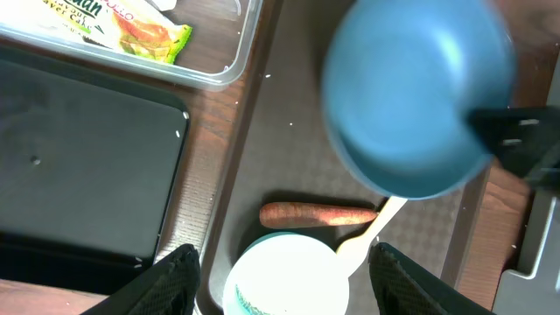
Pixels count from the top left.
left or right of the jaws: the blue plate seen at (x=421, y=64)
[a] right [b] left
[a] right
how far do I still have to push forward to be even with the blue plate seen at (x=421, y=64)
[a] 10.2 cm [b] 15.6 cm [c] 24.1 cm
[c] 24.1 cm
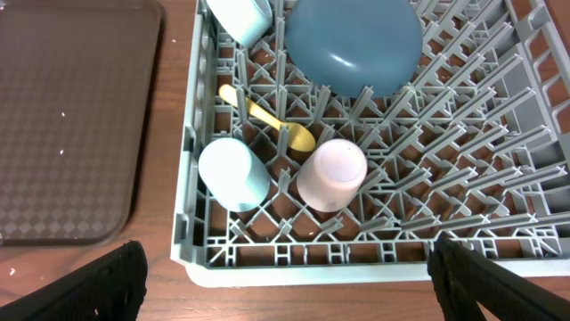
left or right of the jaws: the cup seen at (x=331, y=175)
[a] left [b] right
[b] right
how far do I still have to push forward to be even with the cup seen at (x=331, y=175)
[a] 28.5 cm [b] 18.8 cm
[b] 18.8 cm
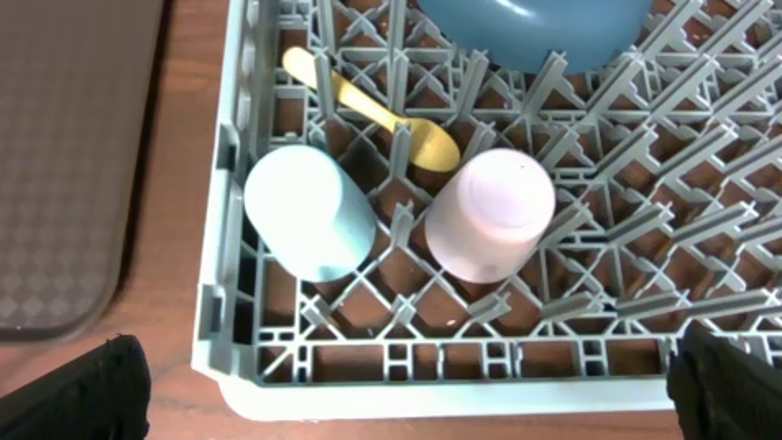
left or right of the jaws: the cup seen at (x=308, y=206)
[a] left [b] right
[a] left
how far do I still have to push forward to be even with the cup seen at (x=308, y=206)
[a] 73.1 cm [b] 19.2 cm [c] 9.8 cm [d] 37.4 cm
[b] 19.2 cm
